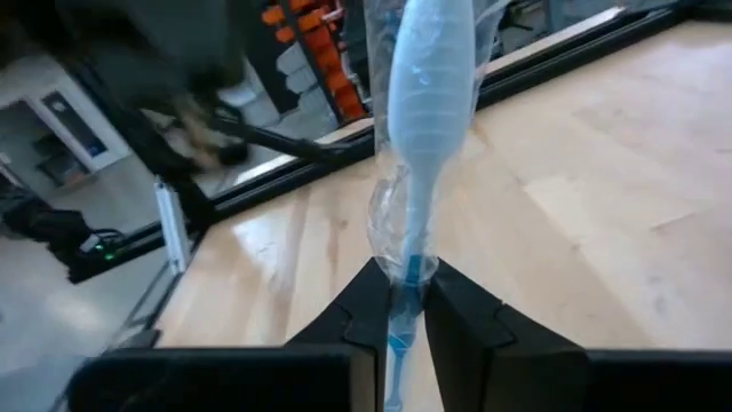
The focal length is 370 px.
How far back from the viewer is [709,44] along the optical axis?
400 mm

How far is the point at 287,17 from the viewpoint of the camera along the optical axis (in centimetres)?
229.3

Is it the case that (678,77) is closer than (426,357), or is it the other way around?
(426,357)

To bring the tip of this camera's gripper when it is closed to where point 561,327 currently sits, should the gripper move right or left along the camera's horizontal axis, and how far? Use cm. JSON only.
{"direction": "right", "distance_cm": 10.3}

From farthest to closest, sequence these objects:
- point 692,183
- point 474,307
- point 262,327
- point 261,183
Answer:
point 261,183, point 262,327, point 692,183, point 474,307

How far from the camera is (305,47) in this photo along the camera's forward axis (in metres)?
2.370

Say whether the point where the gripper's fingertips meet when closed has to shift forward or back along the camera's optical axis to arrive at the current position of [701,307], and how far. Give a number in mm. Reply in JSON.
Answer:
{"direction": "forward", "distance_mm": 84}

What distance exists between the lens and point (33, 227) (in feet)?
1.826

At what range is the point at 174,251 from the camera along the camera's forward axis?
0.504 meters

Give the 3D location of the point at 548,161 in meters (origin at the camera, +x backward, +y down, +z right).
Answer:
(-0.352, -0.044, 0.173)

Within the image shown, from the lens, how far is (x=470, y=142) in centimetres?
45.1

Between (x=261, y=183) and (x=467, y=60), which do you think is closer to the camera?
(x=467, y=60)

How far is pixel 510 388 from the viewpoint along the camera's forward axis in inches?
2.07

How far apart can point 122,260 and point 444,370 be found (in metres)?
0.685

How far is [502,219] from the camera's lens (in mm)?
314

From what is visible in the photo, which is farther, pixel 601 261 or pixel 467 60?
pixel 601 261

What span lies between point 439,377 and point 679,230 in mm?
236

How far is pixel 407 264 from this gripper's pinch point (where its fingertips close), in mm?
20

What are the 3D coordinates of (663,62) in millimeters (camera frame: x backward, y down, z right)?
(-408, -162, 330)

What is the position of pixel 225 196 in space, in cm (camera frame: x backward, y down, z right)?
(-60.2, -1.9, -23.2)

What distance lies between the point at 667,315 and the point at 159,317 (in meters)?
0.465

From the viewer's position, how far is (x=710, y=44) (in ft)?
1.308

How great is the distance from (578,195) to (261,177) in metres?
0.459

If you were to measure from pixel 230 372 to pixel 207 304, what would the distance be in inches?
16.08

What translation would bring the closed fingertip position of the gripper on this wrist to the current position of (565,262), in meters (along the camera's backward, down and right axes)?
(-0.143, 0.019, 0.125)

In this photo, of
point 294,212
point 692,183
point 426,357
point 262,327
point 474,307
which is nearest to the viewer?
point 474,307

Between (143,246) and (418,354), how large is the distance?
1.769 feet
